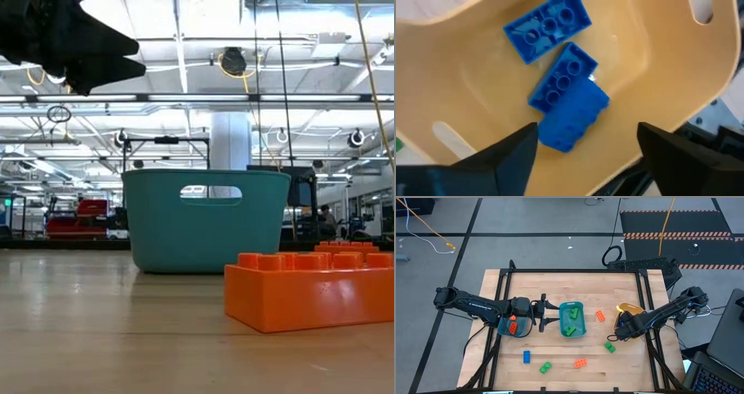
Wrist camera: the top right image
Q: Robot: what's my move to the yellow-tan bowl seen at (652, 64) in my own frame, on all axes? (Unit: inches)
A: 3.0 right, then 0.9 up, then 3.7 forward
